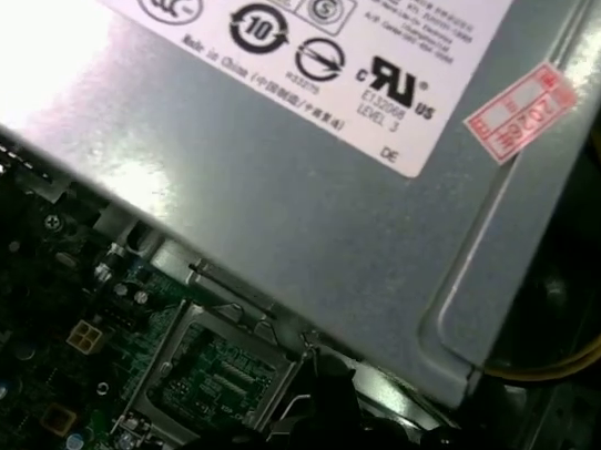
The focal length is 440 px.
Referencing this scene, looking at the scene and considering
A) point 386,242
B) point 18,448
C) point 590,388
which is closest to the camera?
point 386,242

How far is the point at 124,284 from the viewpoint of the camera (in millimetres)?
181

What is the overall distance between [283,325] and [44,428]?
0.10m

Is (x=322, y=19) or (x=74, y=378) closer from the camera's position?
(x=322, y=19)

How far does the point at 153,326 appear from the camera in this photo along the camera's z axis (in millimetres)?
180

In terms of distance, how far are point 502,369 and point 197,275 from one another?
0.12 metres

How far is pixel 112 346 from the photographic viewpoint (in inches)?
6.97

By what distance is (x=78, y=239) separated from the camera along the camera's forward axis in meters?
0.19

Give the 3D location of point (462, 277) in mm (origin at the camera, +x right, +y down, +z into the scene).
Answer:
(18, 6, 48)

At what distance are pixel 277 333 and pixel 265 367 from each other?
0.048ft

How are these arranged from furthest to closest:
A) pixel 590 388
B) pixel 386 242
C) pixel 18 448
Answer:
pixel 590 388 → pixel 18 448 → pixel 386 242

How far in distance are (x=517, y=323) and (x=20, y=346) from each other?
0.21 m

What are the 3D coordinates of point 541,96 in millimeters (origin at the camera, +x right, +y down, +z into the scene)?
(30, -16, 53)

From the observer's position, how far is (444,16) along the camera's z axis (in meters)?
0.06

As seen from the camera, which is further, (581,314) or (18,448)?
(581,314)

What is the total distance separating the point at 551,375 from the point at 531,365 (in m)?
0.08

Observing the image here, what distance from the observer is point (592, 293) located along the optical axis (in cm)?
20.5

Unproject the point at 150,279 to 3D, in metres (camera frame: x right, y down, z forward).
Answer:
(-0.063, 0.023, 0.185)

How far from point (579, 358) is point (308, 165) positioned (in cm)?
12.2

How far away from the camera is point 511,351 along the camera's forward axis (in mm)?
199

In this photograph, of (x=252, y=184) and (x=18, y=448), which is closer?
(x=252, y=184)

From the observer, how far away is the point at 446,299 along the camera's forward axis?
0.05 meters

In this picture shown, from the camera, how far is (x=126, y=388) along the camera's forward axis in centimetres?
17.4
